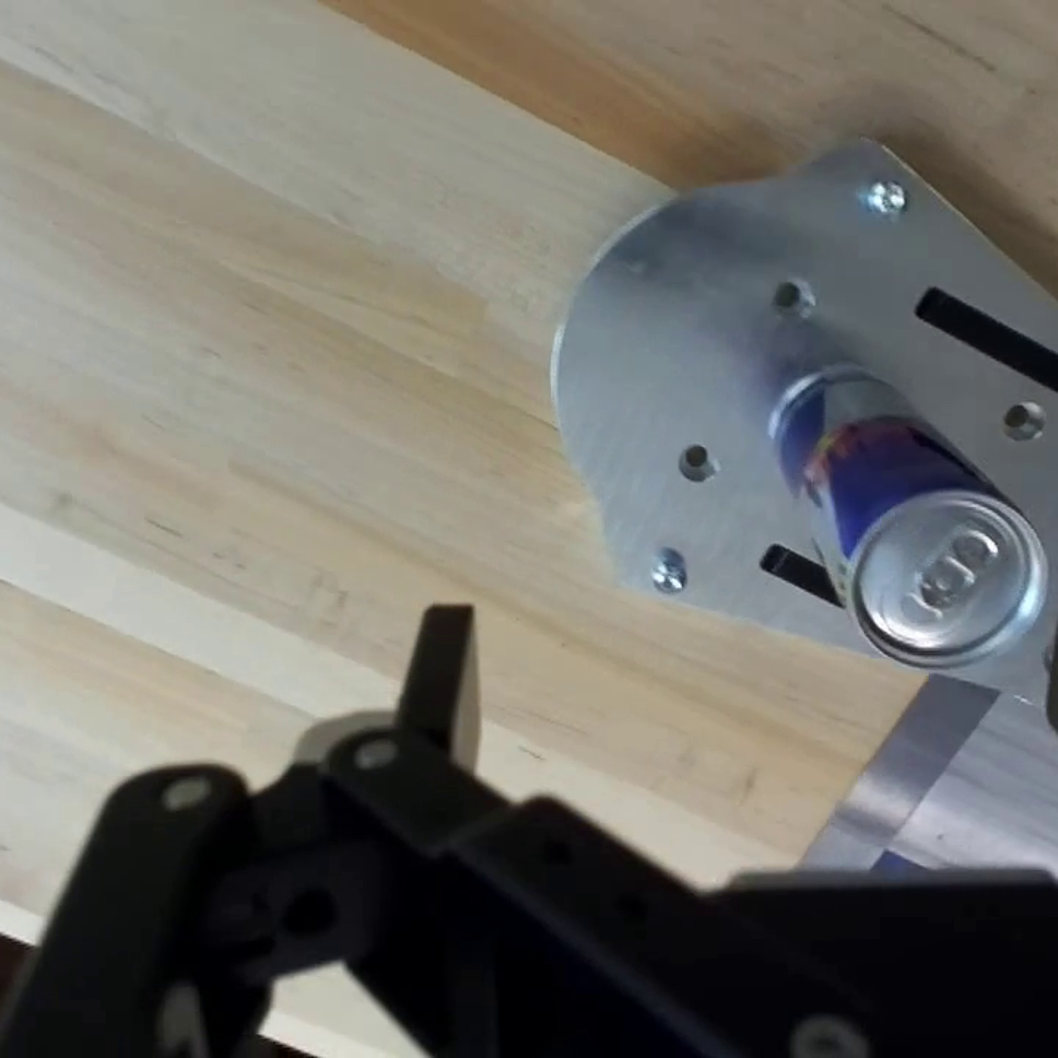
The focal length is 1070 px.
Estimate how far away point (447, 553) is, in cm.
45.2
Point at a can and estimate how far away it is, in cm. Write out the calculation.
Position in the image: (911, 506)
Opposite edges: (825, 565), (971, 467)
Span in the image = sqrt((971 - 825)^2 + (565 - 467)^2) = 176 px
Physical span ≈ 4.8 cm
Depth = focal length * physical span / span in the image = 1070 * 4.8 / 176 = 29.2 cm
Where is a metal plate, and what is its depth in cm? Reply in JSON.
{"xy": [656, 354], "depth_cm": 39.9}
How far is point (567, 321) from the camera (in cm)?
39.4
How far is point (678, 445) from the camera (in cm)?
41.2
